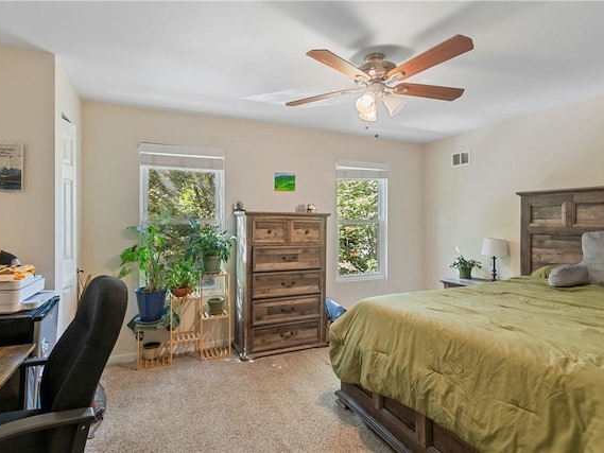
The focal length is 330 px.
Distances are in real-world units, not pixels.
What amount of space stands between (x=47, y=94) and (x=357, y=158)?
10.4 feet

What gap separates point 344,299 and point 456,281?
136cm

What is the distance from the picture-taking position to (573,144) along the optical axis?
3.04m

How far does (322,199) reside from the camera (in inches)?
161

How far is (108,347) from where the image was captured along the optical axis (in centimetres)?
114

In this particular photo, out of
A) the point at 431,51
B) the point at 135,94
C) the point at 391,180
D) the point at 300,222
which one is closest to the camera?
the point at 431,51

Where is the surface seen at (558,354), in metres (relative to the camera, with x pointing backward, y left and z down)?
(-1.26, -0.98, 0.49)

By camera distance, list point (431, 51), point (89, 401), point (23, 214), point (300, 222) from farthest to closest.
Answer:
point (300, 222)
point (23, 214)
point (431, 51)
point (89, 401)

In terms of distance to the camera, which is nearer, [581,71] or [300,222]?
[581,71]

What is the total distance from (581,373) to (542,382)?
123 mm

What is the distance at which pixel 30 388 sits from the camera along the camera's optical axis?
165 centimetres

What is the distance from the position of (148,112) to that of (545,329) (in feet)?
11.7

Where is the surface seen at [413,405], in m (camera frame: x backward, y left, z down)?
(-1.70, -0.57, 0.92)

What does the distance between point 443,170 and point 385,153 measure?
786 mm

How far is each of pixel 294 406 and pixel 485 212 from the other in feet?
9.84

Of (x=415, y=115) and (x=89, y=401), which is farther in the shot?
(x=415, y=115)

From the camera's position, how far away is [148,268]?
3.12m

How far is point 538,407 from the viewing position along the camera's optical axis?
119 cm

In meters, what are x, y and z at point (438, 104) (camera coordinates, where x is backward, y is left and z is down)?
(-3.10, -1.28, -1.14)

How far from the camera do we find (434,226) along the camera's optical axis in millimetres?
4532

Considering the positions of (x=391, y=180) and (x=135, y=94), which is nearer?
(x=135, y=94)

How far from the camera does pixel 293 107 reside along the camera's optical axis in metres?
3.24

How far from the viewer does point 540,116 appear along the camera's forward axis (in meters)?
3.29
